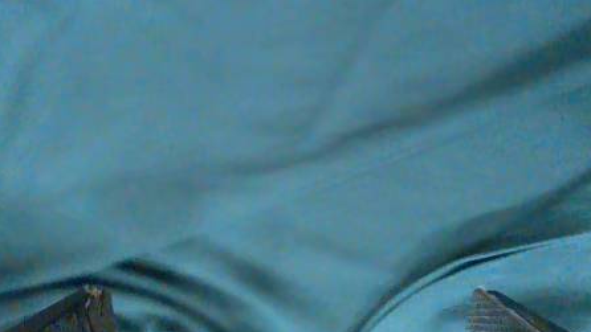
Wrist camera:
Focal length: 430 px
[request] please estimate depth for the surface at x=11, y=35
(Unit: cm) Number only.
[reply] 30.5
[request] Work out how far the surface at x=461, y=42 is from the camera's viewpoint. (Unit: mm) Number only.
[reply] 230
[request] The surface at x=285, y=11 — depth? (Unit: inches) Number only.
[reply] 9.9
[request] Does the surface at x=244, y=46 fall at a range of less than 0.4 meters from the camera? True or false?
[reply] True.
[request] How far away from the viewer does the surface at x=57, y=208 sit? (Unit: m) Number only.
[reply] 0.319
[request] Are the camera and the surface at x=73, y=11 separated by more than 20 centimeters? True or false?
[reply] True.
